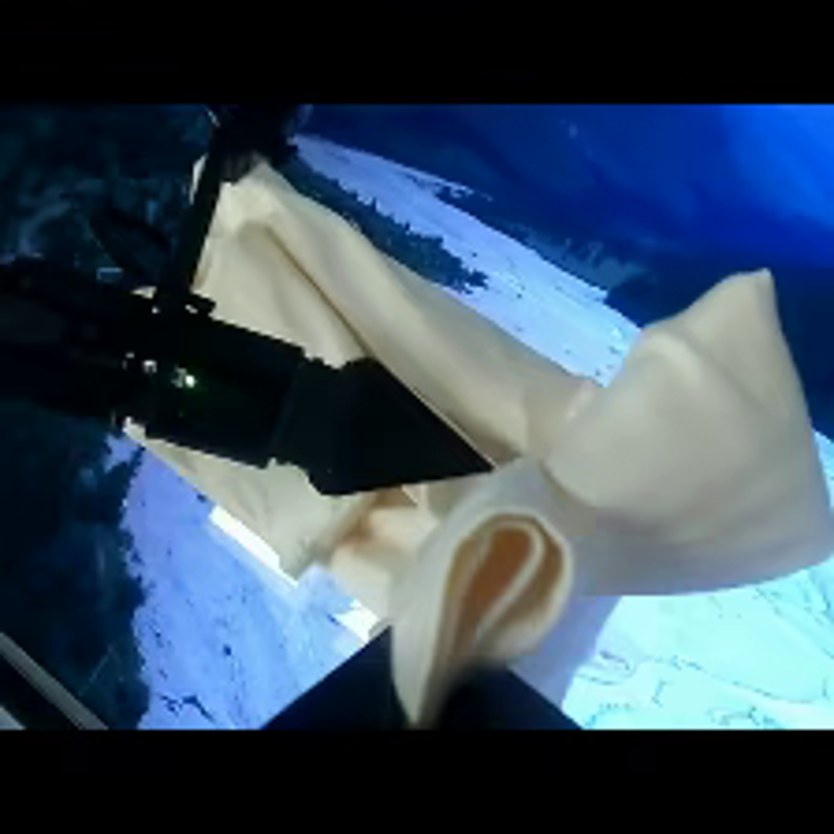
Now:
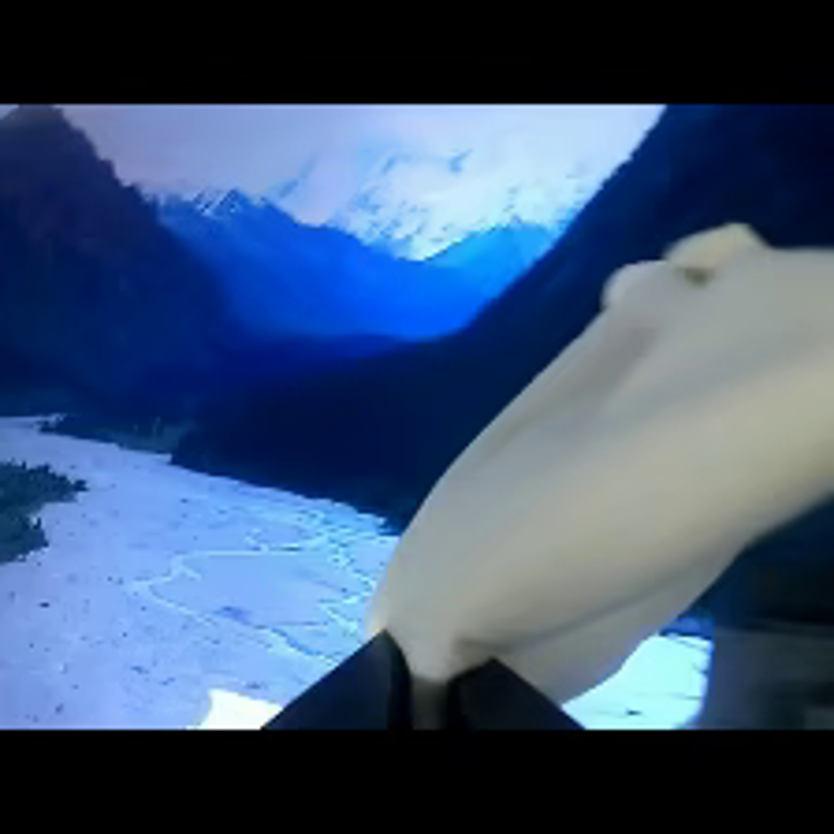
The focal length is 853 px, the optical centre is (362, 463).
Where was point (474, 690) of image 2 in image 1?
on the gripper
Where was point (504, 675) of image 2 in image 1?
on the gripper
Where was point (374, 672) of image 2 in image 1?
on the gripper
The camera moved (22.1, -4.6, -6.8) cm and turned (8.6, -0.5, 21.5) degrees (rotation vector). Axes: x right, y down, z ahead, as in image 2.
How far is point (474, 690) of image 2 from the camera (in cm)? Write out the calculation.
In image 1: it moves with the camera, so can't triangulate
Estimated depth ≈ 13.2 cm
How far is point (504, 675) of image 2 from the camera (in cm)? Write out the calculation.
In image 1: it moves with the camera, so can't triangulate
Estimated depth ≈ 13.5 cm
